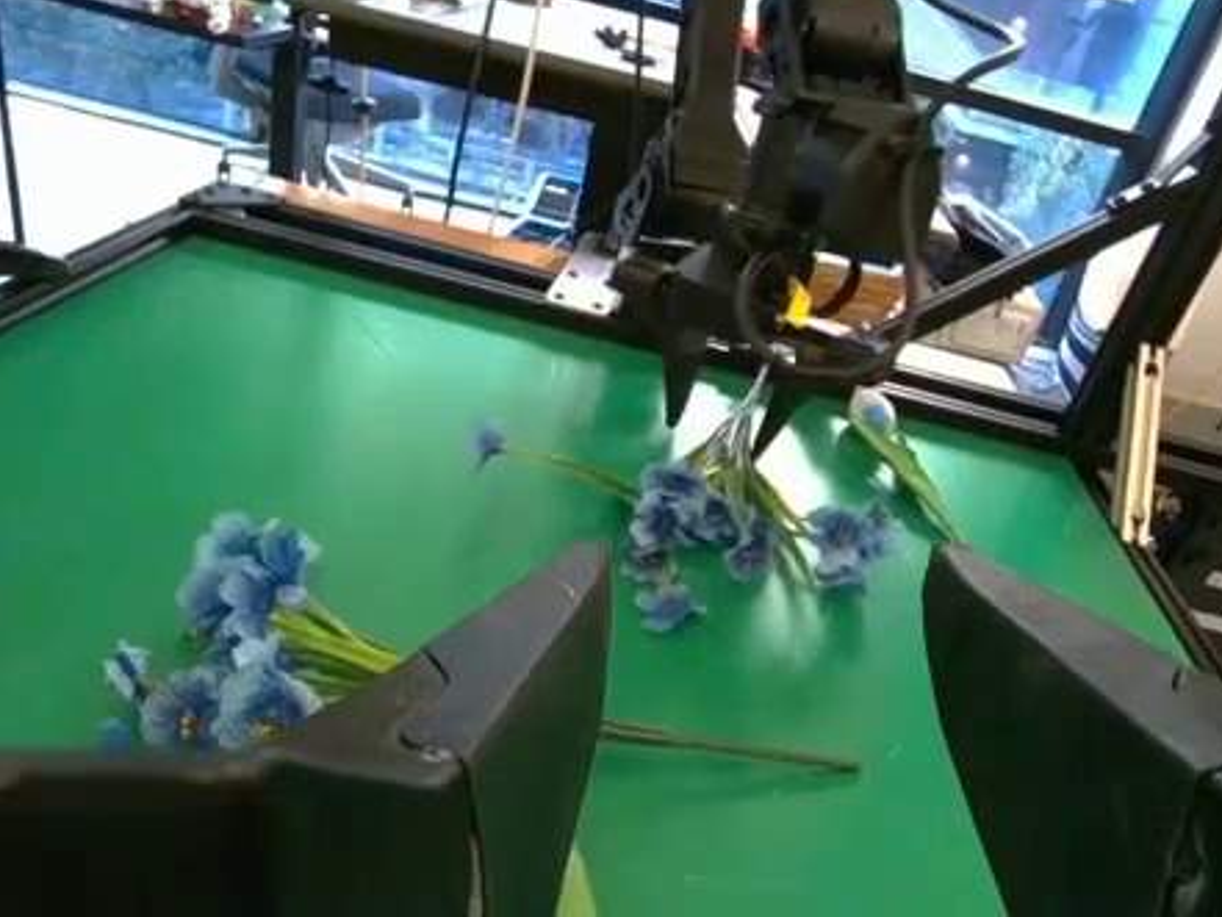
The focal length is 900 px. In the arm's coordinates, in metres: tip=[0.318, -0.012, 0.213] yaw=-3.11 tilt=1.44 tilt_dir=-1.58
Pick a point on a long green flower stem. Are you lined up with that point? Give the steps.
Long green flower stem: at (339, 663)
Going straight down, the gripper lands: below the picture
Error right in the picture: about -0.087 m
Error up in the picture: about 0.160 m
Picture right, in the arm's axes = (cos(yaw), sin(yaw)) = (cos(-3.11), sin(-3.11)) = (-1.000, -0.032)
Picture up, in the arm's axes = (-sin(yaw), cos(yaw)) = (0.032, -1.000)
Move = error right * picture right + error up * picture up = -0.087 * (-1.000, -0.032) + 0.160 * (0.032, -1.000) = (0.092, -0.157) m
New position = tip + move = (0.318, -0.012) + (0.092, -0.157) = (0.410, -0.169) m
Length of the move = sqrt(0.092^2 + (-0.157)^2) = 0.182 m
Lined up (within 0.02 m)? 0.182 >= 0.02, so no
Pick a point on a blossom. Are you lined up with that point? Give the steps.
Blossom: at (270, 699)
Going straight down, the gripper lands: below the picture
Error right in the picture: about -0.099 m
Error up in the picture: about 0.124 m
Picture right, in the arm's axes = (cos(yaw), sin(yaw)) = (cos(-3.11), sin(-3.11)) = (-1.000, -0.032)
Picture up, in the arm's axes = (-sin(yaw), cos(yaw)) = (0.032, -1.000)
Move = error right * picture right + error up * picture up = -0.099 * (-1.000, -0.032) + 0.124 * (0.032, -1.000) = (0.103, -0.121) m
New position = tip + move = (0.318, -0.012) + (0.103, -0.121) = (0.421, -0.133) m
Length of the move = sqrt(0.103^2 + (-0.121)^2) = 0.159 m
Lined up (within 0.02 m)? 0.159 >= 0.02, so no
